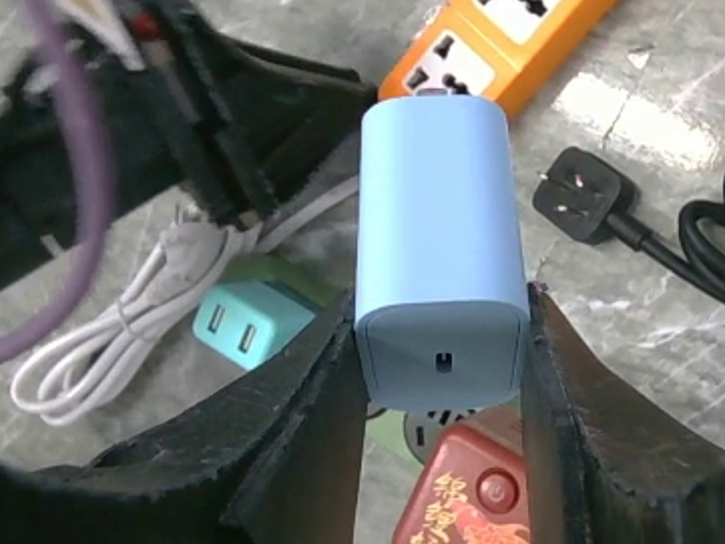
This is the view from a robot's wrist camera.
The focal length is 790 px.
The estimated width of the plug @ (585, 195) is 35 millimetres.
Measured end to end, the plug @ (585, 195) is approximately 50 millimetres.
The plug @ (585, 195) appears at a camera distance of 341 millimetres.
